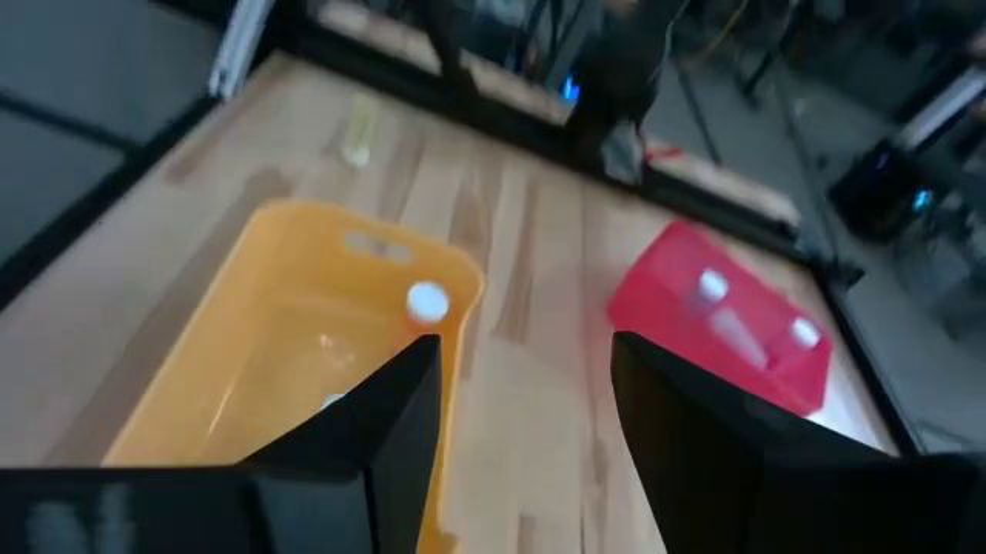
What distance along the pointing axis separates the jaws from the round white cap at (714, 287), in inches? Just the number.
12.7
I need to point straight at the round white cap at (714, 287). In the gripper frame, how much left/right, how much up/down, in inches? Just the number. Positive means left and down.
[-7.5, 4.5]
